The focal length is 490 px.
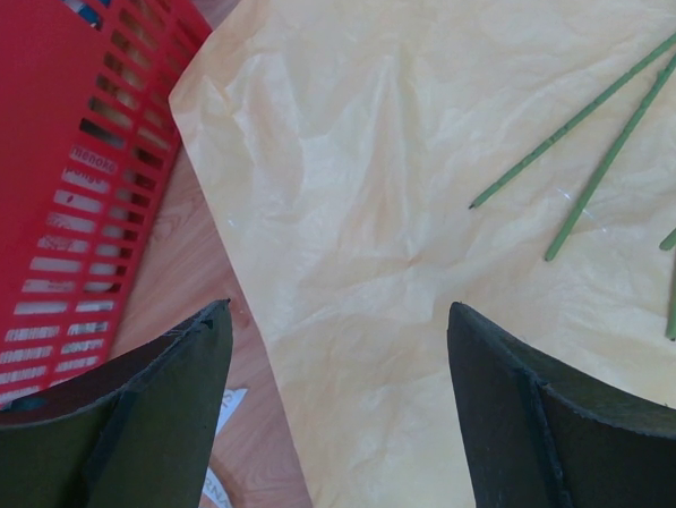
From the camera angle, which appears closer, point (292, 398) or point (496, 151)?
point (496, 151)

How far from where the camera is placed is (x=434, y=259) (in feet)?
1.075

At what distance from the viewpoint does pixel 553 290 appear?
300 millimetres

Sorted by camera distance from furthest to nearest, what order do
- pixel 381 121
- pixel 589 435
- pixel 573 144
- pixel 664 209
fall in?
pixel 381 121 → pixel 573 144 → pixel 664 209 → pixel 589 435

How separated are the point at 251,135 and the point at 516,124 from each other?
181 mm

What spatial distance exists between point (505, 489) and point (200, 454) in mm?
69

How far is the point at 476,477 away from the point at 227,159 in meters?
0.281

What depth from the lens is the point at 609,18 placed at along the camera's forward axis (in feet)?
1.014

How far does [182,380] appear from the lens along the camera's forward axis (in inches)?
4.01

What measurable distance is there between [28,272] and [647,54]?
16.00 inches

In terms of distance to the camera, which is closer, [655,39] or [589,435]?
[589,435]

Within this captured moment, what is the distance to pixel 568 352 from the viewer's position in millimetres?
291

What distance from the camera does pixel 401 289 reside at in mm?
332

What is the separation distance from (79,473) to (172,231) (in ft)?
1.172

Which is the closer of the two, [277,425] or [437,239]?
[437,239]

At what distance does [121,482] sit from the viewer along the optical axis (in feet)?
0.247

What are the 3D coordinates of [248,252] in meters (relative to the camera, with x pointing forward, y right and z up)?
(0.352, -0.064, 0.001)

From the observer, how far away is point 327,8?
0.346 metres

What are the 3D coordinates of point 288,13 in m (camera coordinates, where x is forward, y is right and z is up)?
(0.343, -0.035, 0.170)

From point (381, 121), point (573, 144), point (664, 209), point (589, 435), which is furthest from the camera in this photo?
point (381, 121)

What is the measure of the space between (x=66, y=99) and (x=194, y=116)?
8.0cm

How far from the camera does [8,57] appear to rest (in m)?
0.249

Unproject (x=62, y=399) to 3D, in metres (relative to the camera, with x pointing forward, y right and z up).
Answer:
(0.075, -0.043, -0.022)
